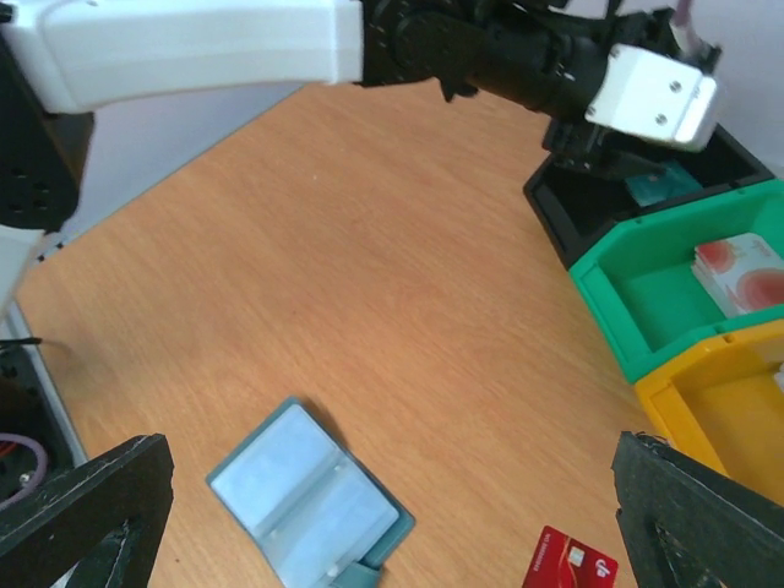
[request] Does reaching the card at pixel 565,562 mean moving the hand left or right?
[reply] right
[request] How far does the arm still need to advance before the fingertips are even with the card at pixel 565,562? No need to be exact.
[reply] around 6 inches
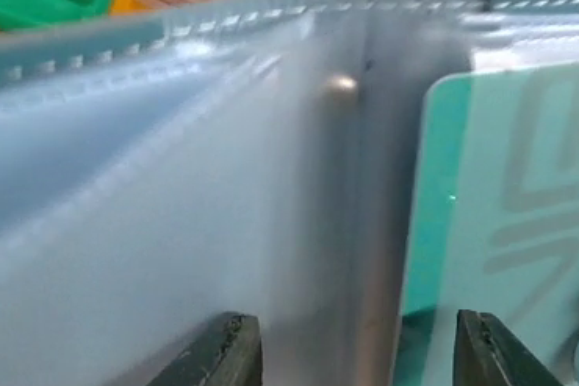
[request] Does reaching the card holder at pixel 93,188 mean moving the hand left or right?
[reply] left
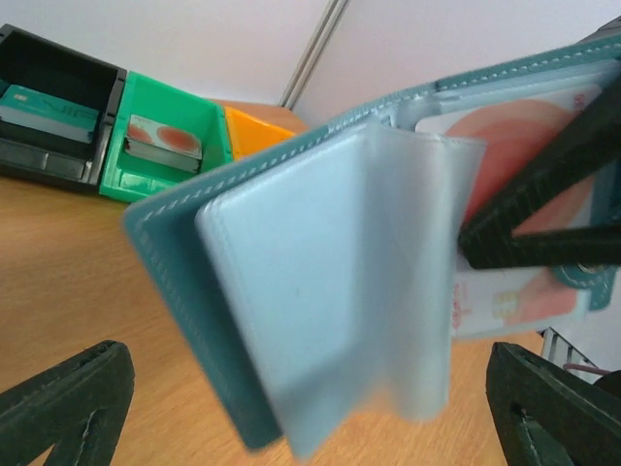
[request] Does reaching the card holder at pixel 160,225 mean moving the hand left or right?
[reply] left
